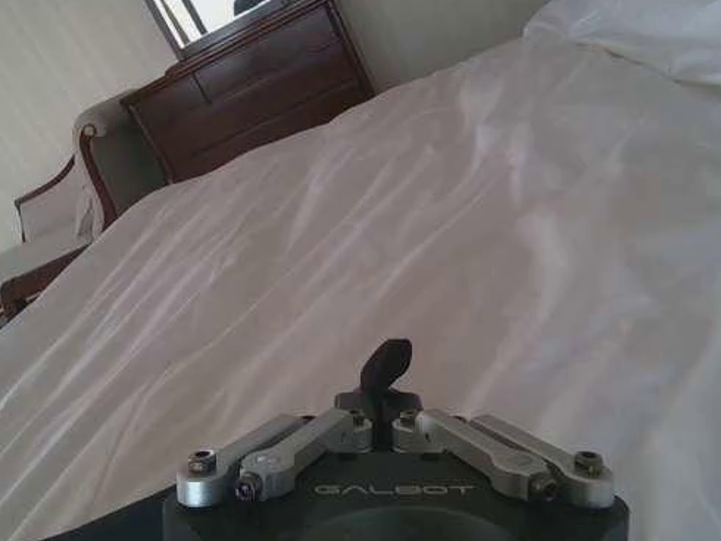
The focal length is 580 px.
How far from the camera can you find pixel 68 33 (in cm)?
313.7

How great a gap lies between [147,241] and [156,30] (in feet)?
8.278

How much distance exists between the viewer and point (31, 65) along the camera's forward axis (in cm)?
321.8

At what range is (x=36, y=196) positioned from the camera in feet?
11.314

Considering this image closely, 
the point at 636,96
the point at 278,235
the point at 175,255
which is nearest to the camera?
the point at 636,96

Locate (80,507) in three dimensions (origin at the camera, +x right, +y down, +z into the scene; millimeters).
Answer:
(-219, 186, 441)

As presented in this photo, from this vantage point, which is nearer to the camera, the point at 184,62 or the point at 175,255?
the point at 175,255

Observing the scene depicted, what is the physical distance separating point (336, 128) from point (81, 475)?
0.912m

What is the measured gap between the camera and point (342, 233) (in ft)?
2.282

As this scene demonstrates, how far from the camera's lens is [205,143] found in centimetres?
291.6

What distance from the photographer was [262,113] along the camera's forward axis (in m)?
2.844

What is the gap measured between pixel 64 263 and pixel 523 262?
4.829ft

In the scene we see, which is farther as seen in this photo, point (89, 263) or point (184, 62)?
point (184, 62)

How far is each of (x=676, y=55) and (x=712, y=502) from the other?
63.0 centimetres

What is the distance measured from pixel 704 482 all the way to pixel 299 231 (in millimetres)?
580

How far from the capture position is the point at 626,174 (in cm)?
51.2

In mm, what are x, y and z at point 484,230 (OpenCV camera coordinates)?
(117, -38, 548)

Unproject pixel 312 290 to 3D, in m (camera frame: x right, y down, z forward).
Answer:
(-0.050, 0.021, 0.597)

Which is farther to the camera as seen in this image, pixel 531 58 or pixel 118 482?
pixel 531 58

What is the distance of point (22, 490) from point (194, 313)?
0.807ft

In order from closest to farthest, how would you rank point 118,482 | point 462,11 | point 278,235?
point 118,482
point 278,235
point 462,11

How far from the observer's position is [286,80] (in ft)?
9.082

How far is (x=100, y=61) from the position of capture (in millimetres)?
3206
